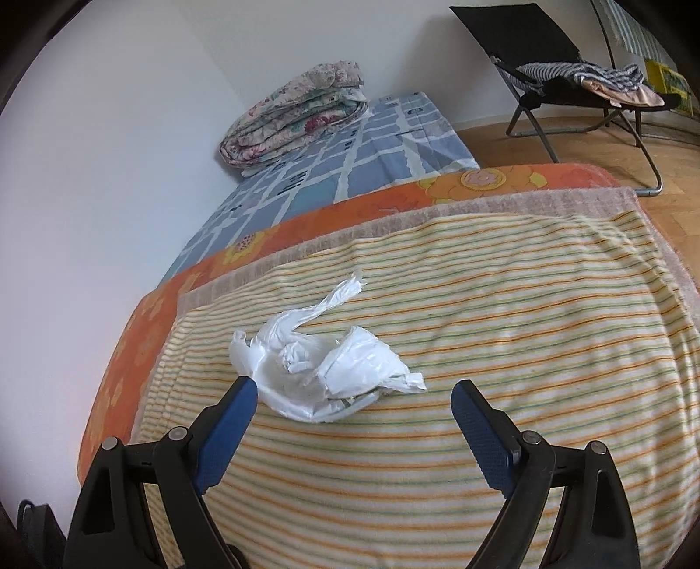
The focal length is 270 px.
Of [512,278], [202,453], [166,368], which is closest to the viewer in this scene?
[202,453]

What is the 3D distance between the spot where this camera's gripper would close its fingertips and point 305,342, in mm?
35

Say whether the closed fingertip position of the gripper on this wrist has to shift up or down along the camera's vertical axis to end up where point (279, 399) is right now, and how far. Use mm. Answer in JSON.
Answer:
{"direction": "down", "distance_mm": 20}

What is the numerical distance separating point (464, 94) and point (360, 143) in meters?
0.985

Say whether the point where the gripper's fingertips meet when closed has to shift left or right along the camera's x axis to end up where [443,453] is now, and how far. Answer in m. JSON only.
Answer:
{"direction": "right", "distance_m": 0.048}

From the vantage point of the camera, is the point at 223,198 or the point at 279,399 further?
the point at 223,198

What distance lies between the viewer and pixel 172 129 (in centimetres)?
81.8

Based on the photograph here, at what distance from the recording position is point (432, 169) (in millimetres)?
377

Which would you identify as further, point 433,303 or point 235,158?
point 235,158

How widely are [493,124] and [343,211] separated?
56.34 inches

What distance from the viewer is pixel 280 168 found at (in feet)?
2.989

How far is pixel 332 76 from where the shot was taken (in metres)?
0.762

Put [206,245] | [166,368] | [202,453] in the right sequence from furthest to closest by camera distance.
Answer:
[206,245] → [166,368] → [202,453]

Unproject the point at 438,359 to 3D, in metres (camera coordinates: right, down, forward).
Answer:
(0.054, 0.034, 0.160)

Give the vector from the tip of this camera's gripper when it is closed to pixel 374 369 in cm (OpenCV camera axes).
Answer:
(1.0, -0.3, 0.6)

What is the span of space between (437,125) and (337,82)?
568mm

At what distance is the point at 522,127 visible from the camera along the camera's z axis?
0.939 m

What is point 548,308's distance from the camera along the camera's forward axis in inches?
5.63

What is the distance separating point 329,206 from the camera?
1.300 feet

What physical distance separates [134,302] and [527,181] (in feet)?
3.455

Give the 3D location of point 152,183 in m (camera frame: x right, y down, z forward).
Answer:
(-0.783, -0.474, 0.757)

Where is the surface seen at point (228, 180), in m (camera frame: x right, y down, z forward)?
(-0.617, -0.620, 1.143)

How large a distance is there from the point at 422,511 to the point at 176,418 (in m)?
0.254

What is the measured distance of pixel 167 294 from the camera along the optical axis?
530 millimetres

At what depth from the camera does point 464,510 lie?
0.098 meters

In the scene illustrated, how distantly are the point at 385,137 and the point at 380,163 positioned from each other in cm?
19.7
